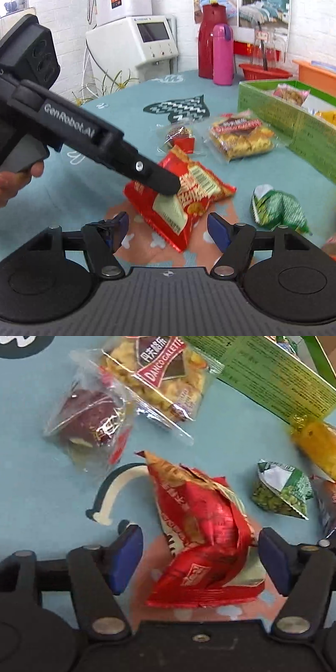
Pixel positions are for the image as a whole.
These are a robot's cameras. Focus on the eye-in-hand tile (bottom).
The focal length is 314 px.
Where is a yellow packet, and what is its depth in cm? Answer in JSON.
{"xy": [332, 446], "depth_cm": 28.5}
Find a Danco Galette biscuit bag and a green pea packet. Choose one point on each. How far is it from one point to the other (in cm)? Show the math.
Danco Galette biscuit bag: pixel (155, 369), depth ≈ 22.1 cm
Green pea packet: pixel (282, 493), depth ≈ 22.0 cm
Difference across the image ≈ 12.9 cm
Depth difference = 22.1 - 22.0 = 0.1 cm
Total distance = sqrt(difference across the image^2 + depth difference^2) = sqrt(12.9^2 + 0.1^2) = 12.9 cm
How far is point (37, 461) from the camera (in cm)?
15.9
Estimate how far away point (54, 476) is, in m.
0.16
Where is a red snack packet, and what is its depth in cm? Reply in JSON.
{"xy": [205, 538], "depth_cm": 13.8}
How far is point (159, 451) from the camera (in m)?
0.22
